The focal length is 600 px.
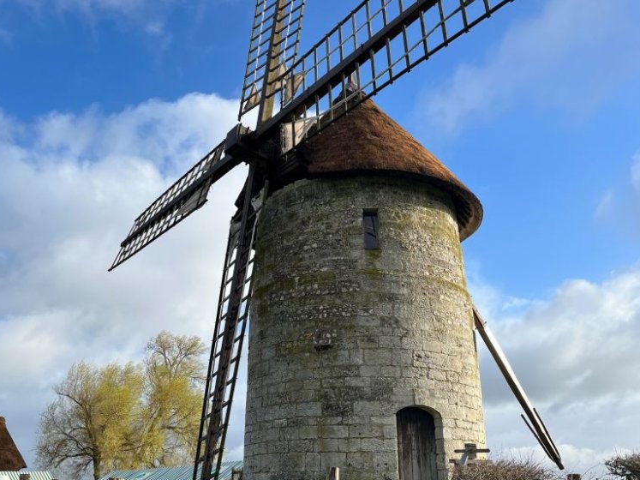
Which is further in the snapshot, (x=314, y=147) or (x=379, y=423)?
(x=314, y=147)

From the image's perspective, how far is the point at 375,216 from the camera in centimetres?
1139

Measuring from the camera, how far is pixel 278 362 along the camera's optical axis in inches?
424

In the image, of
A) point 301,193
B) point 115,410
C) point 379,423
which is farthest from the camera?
point 115,410

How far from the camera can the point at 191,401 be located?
29529 mm

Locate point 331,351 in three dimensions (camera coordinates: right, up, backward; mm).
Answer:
(207, -1932, -10322)

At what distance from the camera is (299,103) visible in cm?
1184

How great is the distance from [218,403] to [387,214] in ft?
16.0

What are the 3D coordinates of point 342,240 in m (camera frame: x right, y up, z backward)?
(0.41, -0.01, -11.06)

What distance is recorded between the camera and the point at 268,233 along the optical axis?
39.6 feet

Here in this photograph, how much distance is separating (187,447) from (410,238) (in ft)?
72.8

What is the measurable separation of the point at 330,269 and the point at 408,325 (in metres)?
1.71

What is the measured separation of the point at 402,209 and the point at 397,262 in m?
1.11

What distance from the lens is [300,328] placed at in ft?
35.1

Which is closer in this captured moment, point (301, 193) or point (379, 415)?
point (379, 415)

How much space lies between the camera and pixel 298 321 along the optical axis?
1076cm

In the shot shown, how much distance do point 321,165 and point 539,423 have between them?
7556 mm

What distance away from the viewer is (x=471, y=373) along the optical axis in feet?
36.3

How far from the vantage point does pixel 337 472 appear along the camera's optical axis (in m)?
8.19

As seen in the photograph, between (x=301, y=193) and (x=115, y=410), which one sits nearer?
(x=301, y=193)

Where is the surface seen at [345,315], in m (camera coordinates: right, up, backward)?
(0.45, -1.33, -10.49)

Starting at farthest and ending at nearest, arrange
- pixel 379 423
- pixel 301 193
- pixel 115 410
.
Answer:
pixel 115 410, pixel 301 193, pixel 379 423

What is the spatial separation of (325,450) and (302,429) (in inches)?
21.9
